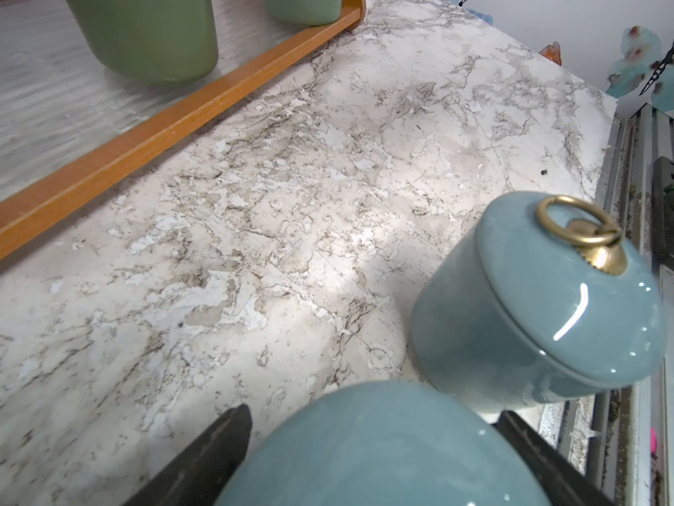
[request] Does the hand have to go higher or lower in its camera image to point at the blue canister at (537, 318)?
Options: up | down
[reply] up
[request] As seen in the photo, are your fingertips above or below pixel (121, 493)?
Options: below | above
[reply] above
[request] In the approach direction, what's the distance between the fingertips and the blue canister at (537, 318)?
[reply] 8 mm
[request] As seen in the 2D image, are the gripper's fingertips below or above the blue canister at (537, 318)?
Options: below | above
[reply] below
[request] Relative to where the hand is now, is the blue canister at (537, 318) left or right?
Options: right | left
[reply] right
